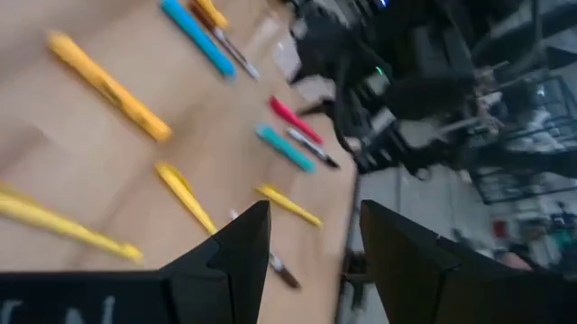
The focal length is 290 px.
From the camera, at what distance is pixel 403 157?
83.1cm

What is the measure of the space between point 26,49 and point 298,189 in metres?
0.343

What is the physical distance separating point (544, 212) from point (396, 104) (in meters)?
5.622

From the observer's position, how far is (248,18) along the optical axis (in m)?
0.483

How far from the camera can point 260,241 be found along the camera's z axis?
0.083 meters

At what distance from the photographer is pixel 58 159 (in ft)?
0.765

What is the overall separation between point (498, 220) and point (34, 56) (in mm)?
5924

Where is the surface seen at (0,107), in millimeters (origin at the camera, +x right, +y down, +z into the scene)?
(-217, -43, 216)

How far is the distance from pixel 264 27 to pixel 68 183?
1.313ft

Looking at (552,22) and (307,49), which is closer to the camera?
(307,49)

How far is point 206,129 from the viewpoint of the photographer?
0.352 m

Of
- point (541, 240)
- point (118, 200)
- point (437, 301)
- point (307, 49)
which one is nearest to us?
point (437, 301)

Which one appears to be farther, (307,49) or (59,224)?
(307,49)

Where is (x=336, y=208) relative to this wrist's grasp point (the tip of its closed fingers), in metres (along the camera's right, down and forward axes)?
(0.071, 0.059, 0.410)

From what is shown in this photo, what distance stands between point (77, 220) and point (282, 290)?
243mm

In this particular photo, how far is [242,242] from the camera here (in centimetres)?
7.1

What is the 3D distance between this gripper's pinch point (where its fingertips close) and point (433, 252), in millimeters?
49

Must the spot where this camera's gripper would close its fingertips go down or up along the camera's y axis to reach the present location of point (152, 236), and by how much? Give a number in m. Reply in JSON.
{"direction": "down", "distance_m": 0.048}

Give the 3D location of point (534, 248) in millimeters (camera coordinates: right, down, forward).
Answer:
(3609, 1251, 4281)

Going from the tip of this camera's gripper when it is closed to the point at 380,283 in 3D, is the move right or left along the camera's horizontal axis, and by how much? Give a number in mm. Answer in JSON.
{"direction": "right", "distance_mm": 17}

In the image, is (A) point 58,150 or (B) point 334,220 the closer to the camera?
(A) point 58,150

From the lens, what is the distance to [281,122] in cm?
47.0

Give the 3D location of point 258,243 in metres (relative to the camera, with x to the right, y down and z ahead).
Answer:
(-0.009, 0.022, 0.081)

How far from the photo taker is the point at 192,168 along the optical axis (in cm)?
32.3

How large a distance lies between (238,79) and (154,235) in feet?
0.808

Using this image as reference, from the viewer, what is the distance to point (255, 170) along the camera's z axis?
0.396 metres

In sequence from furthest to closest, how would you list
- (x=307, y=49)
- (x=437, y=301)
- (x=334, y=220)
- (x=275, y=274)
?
(x=334, y=220) → (x=275, y=274) → (x=307, y=49) → (x=437, y=301)
